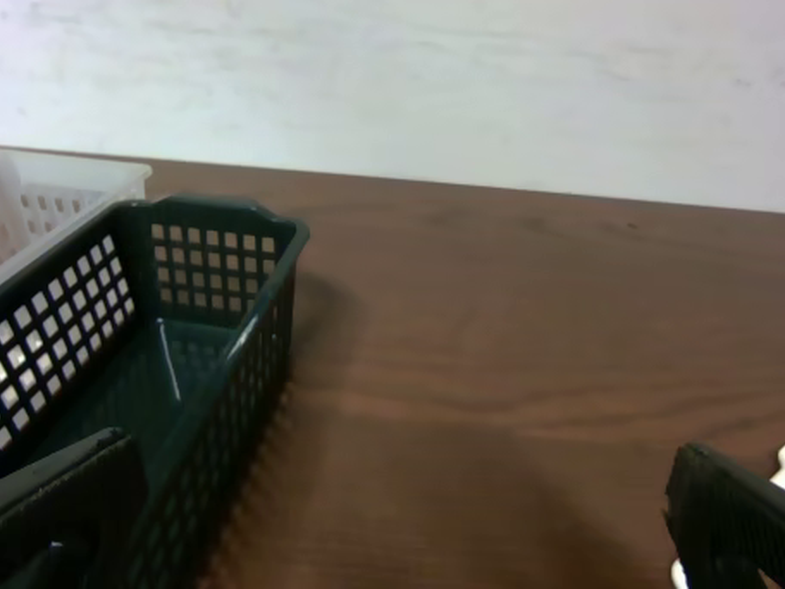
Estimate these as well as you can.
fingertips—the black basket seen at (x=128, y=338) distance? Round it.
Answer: approx. 32 centimeters
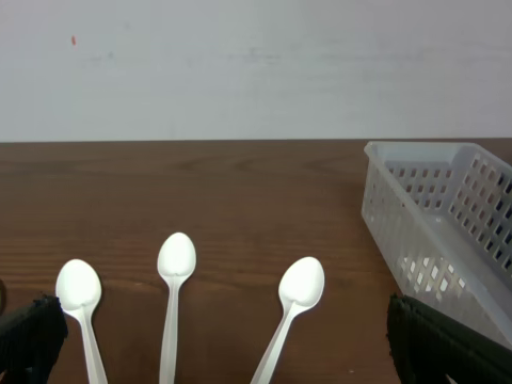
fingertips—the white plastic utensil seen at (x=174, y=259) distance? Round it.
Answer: approx. 25 centimeters
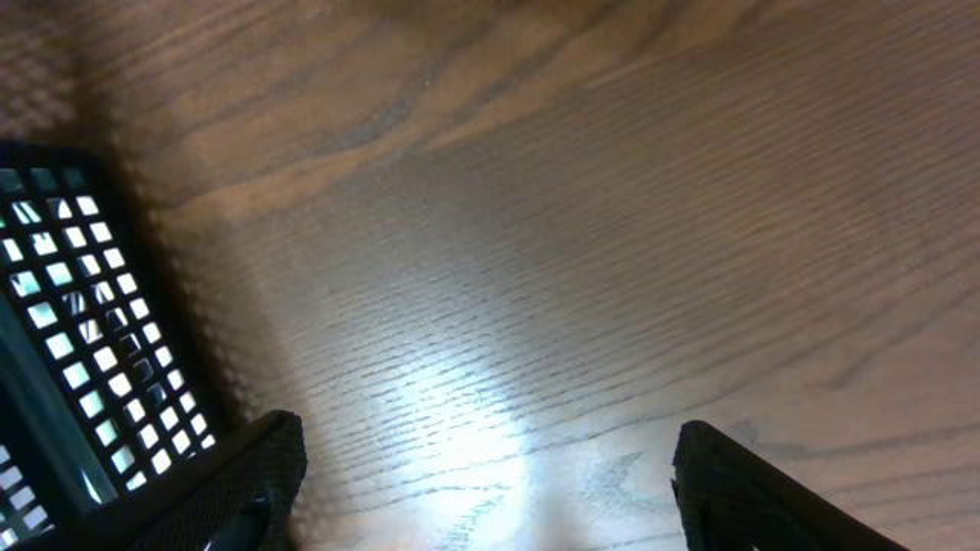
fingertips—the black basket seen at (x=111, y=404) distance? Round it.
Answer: approx. 17 centimeters
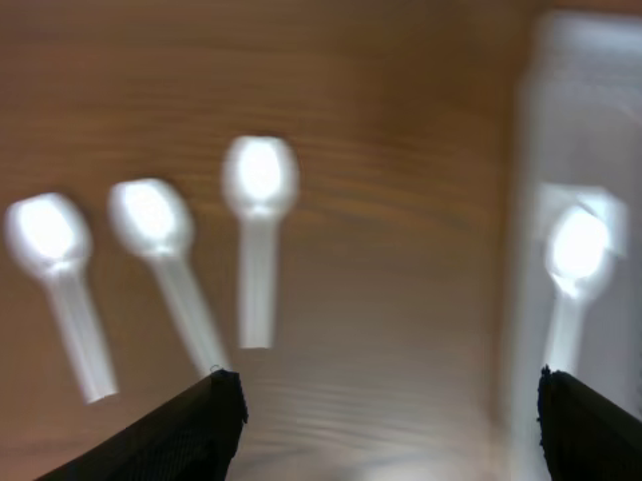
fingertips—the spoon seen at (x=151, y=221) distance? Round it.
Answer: approx. 32 centimeters
